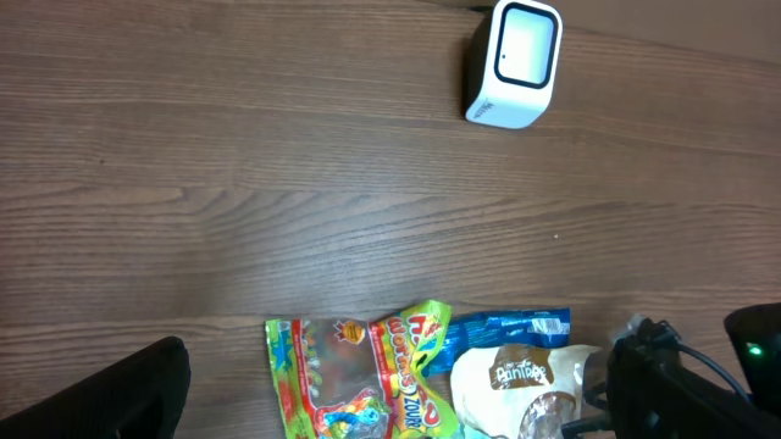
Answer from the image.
> How far ahead of your fingertips is the blue packet @ (538, 327), counting only the way the gripper faces? Answer in a sentence.
I'd say 10.4 inches.
> Which direction, left or right, aligns the end effector with the blue packet @ (538, 327)? Tell me briefly.
Looks like right.
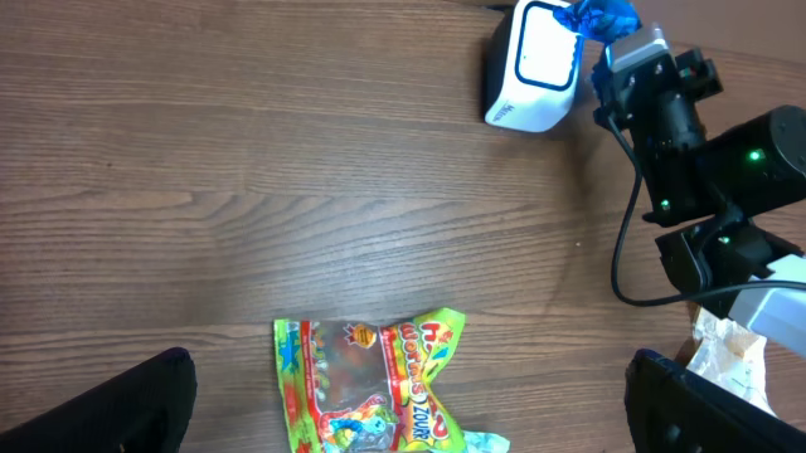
> How far ahead of your fingertips is the packet @ (359, 369), counting only the way the gripper faces? Answer in a sentence.
I'd say 7.7 inches.
> Which direction, left or right, aligns the end effector with the packet @ (359, 369)? Tell me briefly.
Looks like left.
